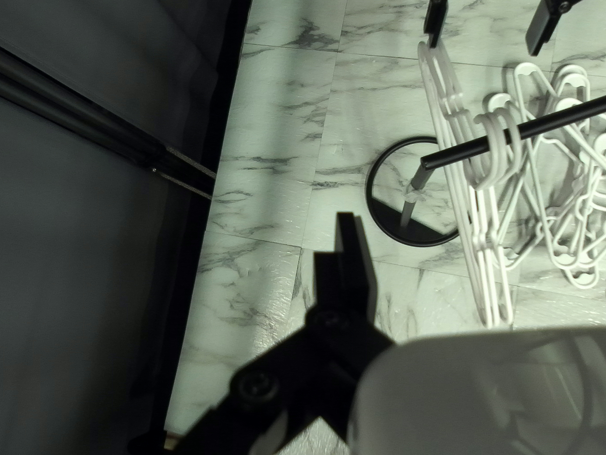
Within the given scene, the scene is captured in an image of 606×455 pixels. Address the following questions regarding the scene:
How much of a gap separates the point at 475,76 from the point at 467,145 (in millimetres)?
414

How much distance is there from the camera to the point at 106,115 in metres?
0.611

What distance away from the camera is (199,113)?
0.868 m

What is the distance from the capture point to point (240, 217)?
71.8 cm

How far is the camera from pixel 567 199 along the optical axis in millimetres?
631

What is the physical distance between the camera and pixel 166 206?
822mm

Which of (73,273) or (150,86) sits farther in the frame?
(150,86)

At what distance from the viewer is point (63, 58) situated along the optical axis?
0.537 m

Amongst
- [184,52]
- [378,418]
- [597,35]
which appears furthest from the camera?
[184,52]

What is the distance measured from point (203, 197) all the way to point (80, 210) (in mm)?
299

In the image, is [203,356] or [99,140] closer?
[99,140]

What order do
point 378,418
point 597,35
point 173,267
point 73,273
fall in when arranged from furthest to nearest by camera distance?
point 173,267
point 597,35
point 73,273
point 378,418

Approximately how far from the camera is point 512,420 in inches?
2.67

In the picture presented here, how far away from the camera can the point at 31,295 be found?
0.546 meters

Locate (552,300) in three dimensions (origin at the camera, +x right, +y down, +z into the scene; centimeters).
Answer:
(33.4, 9.8, 62.0)

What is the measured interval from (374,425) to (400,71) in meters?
0.699

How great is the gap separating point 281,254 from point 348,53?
1.071 feet

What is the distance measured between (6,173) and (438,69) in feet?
1.492

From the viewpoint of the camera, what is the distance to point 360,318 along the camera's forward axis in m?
0.107

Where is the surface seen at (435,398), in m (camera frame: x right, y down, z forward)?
(0.021, 0.027, 0.072)

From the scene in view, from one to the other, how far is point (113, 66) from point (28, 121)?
0.154 meters

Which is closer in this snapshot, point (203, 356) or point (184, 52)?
point (203, 356)

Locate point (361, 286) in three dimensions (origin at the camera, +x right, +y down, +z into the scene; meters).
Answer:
(0.014, 0.014, 0.113)
